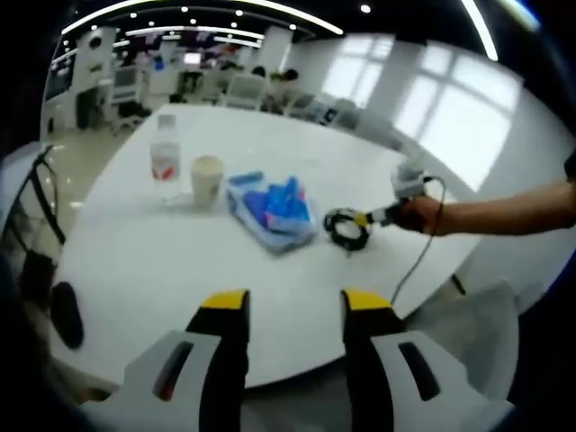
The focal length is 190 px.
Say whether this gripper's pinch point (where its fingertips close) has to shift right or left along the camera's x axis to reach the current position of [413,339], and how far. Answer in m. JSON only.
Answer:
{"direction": "right", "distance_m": 0.051}

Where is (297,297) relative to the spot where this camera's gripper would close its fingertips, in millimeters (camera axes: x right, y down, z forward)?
(7, 78, 144)

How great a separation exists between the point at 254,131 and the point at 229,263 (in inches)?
24.66

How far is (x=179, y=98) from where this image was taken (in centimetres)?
262.4

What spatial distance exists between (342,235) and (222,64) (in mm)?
6175

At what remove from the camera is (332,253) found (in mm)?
361

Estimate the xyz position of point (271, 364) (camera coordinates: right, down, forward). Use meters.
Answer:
(-0.029, 0.187, 0.180)

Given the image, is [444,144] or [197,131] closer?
[197,131]

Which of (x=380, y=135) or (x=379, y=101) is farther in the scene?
(x=379, y=101)

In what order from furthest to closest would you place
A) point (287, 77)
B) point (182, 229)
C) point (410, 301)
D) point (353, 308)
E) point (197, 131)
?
point (287, 77)
point (197, 131)
point (410, 301)
point (182, 229)
point (353, 308)

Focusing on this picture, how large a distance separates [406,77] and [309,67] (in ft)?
10.758

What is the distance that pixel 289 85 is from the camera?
87.39 inches

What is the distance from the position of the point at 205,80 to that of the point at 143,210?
3.004 meters

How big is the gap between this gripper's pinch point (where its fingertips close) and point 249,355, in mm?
146

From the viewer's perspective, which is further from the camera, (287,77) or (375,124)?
(287,77)

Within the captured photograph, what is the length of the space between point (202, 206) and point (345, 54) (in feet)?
15.777

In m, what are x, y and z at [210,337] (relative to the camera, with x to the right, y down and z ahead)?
(-0.035, 0.052, 0.060)

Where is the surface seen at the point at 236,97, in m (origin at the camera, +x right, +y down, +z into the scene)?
(-0.732, -1.432, 2.014)

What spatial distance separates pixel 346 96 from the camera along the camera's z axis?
3.346m

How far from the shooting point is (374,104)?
9.125 ft

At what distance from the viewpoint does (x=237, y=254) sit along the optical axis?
0.292 m

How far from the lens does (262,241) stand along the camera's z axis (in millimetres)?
325

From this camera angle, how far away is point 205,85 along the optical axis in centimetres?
225.2

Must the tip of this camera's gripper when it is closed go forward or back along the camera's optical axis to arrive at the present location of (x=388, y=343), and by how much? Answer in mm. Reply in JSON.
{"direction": "back", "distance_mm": 69}

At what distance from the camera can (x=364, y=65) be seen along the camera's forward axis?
2.800 meters

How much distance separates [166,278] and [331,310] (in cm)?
25.2

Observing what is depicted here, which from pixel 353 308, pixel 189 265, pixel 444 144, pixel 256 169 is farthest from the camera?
pixel 444 144
